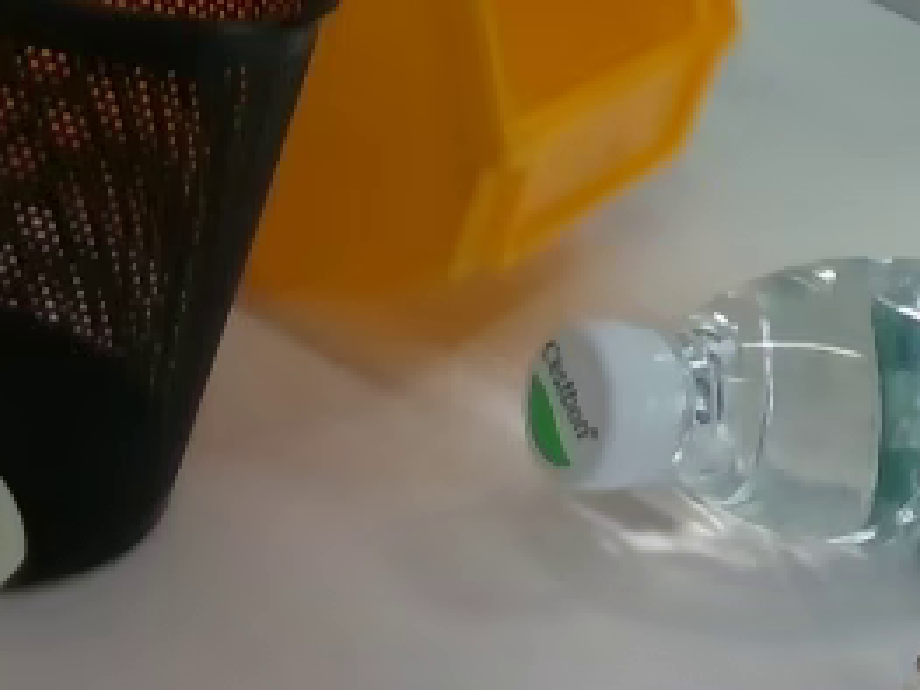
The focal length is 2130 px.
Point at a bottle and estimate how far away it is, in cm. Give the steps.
Pixel: (858, 401)
Edge pixels: (895, 260), (895, 537)
Apparent size = 537 − 260 = 277 px
Real size ≈ 5.8 cm
Distance = focal length × real size / apparent size = 2130 × 5.8 / 277 = 44.6 cm
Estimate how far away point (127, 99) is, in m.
0.319
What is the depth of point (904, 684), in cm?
41.4
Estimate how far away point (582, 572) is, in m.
0.410
